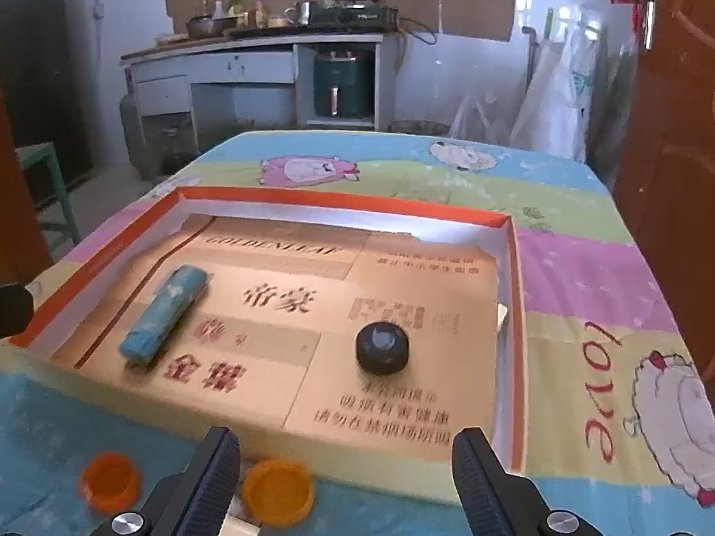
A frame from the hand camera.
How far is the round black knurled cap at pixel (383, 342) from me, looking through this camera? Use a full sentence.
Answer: The camera sees the round black knurled cap at pixel (383, 342) at a depth of 0.237 metres.
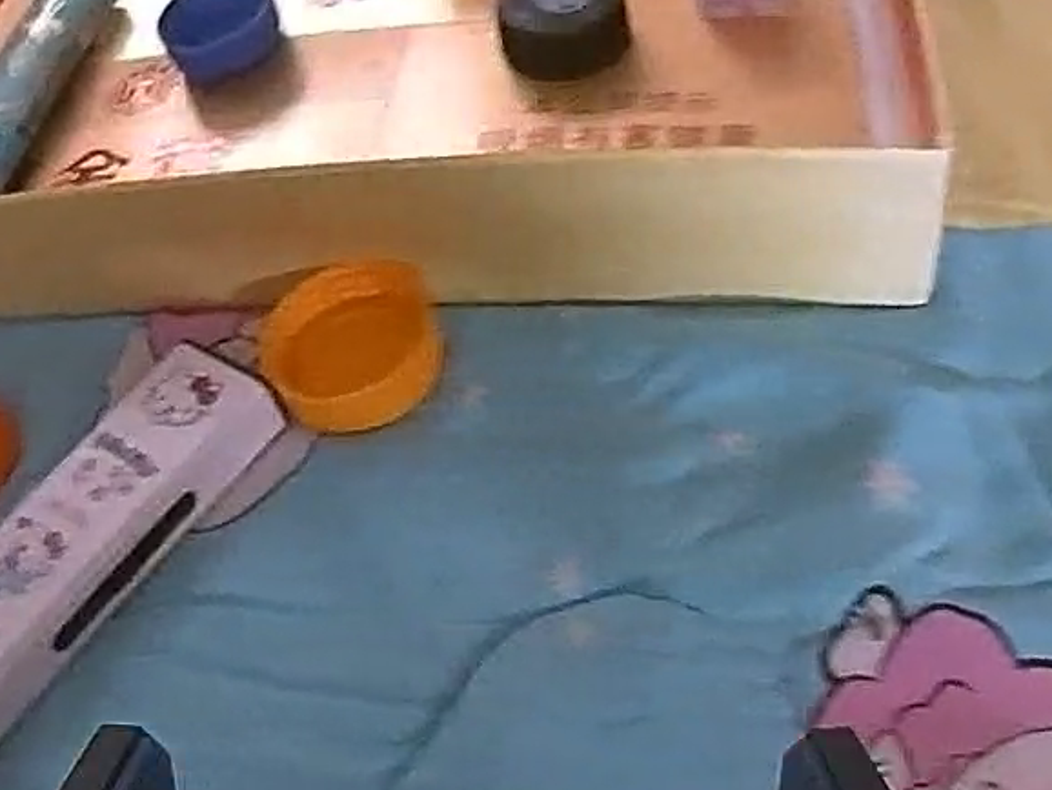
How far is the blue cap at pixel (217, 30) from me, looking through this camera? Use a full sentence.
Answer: The camera sees the blue cap at pixel (217, 30) at a depth of 0.255 metres.
